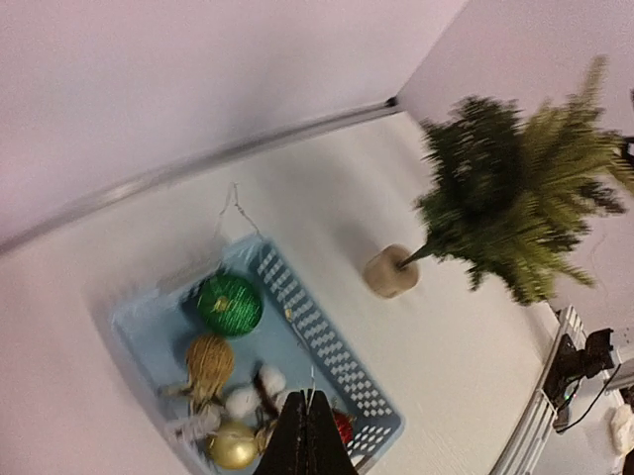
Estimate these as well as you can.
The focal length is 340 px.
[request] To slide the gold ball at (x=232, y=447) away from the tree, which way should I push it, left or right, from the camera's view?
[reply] left
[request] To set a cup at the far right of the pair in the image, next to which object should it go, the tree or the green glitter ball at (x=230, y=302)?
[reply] the tree
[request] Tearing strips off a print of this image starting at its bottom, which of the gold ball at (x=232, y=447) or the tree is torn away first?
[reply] the gold ball
